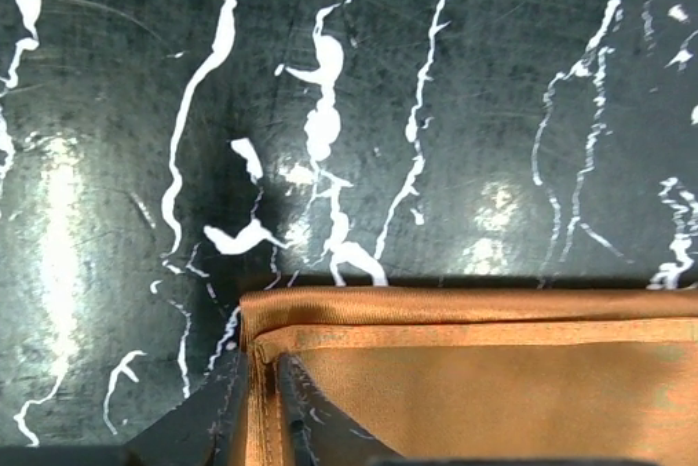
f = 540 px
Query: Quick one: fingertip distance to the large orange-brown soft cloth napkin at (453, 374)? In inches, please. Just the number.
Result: 2.2
